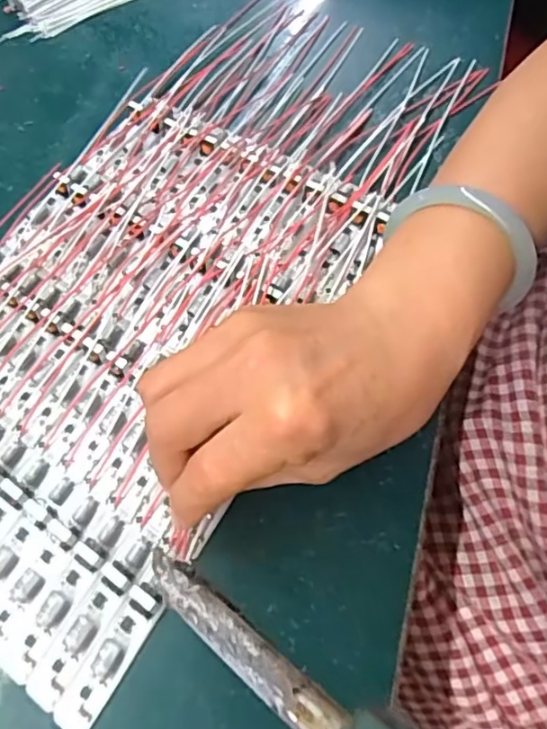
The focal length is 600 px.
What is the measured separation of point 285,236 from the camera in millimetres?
341

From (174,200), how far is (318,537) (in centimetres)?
19.7

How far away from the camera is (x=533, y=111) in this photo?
307 millimetres

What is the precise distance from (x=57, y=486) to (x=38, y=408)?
0.04 meters

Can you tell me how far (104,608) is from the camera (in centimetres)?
26.6

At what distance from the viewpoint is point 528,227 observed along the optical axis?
0.29 m

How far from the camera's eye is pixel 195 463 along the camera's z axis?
233mm

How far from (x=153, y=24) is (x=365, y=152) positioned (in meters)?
0.21

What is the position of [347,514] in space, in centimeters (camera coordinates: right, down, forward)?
(2.9, 6.1, 29.2)

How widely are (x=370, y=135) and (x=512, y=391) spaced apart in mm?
174

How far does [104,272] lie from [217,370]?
0.444 feet

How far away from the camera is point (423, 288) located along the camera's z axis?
0.26m

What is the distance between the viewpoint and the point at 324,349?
0.753 ft

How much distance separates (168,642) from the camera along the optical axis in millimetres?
264

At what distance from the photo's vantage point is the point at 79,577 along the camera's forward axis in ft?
0.89

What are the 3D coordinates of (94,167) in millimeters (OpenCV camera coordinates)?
(-117, -130, 361)

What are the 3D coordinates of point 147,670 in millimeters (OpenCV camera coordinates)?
(-53, 116, 260)

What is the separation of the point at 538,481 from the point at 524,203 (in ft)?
0.47

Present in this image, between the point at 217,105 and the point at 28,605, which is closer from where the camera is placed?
the point at 28,605
